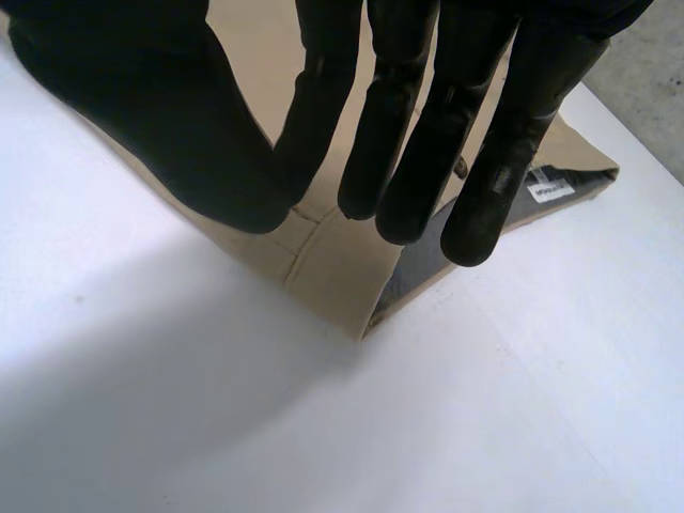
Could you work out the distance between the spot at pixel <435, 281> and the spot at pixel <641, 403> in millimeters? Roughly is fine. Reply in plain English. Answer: A straight line from the spot at pixel <435, 281> to the spot at pixel <641, 403> would be 160 mm long.
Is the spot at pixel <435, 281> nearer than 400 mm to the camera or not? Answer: yes
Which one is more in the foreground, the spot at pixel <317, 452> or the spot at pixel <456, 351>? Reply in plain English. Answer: The spot at pixel <317, 452> and the spot at pixel <456, 351> differ in depth, and the closer of them is the spot at pixel <317, 452>.
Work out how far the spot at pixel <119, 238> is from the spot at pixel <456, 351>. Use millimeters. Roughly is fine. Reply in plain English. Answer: Measured in 3D, the distance from the spot at pixel <119, 238> to the spot at pixel <456, 351> is 168 mm.
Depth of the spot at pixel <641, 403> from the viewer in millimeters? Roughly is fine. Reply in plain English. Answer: Measured from the camera, the spot at pixel <641, 403> is 264 mm away.
